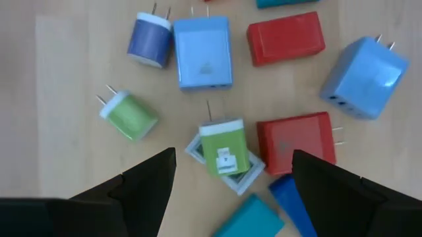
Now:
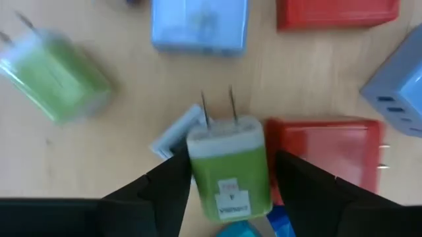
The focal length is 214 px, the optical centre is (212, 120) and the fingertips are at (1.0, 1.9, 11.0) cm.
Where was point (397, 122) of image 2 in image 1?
[348, 111]
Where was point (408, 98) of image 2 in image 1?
[341, 94]
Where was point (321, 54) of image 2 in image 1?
[286, 77]
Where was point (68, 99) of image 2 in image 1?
[136, 127]
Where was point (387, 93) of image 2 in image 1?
[331, 93]
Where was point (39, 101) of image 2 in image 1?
[121, 129]
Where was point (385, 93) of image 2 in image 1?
[330, 93]
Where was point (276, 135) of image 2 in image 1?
[261, 130]
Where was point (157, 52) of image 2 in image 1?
[182, 92]
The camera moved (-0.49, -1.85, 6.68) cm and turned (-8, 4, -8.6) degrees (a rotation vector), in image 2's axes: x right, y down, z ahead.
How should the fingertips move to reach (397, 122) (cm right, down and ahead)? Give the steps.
Same point in image 1: (348, 111)
Lens distortion: small
Without the rotation = (348, 111) rotated by (8, -4, 8.6) degrees = (331, 101)
Parallax in x = 331 - 397 = -66 px
Pixels from centre = 331 - 212 = 119 px
Depth = (focal length * move right - pixels from centre * move ahead) / parallax = (214 * (-0.49) - 119 * 6.68) / (-66) = (-104.86 - 794.92) / (-66) = -899.78 / (-66) = 13.6 cm
Right of the camera = (x - centre x) * depth / focal length = (397 - 212) * 13.6 / 214 = 11.8 cm
Down from the camera = (y - centre y) * depth / focal length = (122 - 120) * 13.6 / 214 = 0.1 cm
Offset = (right, down, depth) - fingertips = (11.8, 0.1, 13.6) - (1.0, 1.9, 11.0) = (10.8, -1.8, 2.6) cm
Would closing now pinch that exact spot? no
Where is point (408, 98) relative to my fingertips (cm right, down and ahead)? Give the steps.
Same point in image 1: (341, 94)
Lens distortion: small
Without the rotation = (341, 94) rotated by (8, -4, 8.6) degrees = (328, 83)
Parallax in x = 328 - 408 = -80 px
Pixels from centre = 328 - 212 = 116 px
Depth = (focal length * move right - pixels from centre * move ahead) / parallax = (214 * (-0.49) - 116 * 6.68) / (-80) = (-104.86 - 774.88) / (-80) = -879.74 / (-80) = 11.0 cm
Right of the camera = (x - centre x) * depth / focal length = (408 - 212) * 11.0 / 214 = 10.1 cm
Down from the camera = (y - centre y) * depth / focal length = (98 - 120) * 11.0 / 214 = -1.1 cm
Offset = (right, down, depth) - fingertips = (10.1, -1.1, 11.0) - (1.0, 1.9, 11.0) = (9.1, -3.0, 0.0) cm
Would closing now pinch that exact spot? no
